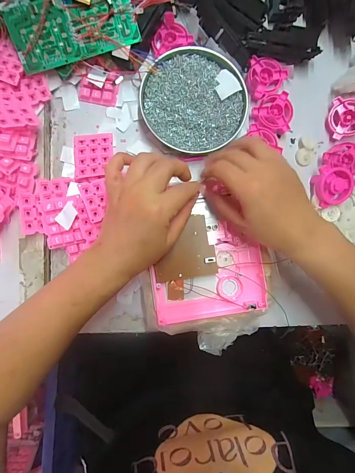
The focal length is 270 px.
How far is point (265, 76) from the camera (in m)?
0.351
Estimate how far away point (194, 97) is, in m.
0.342
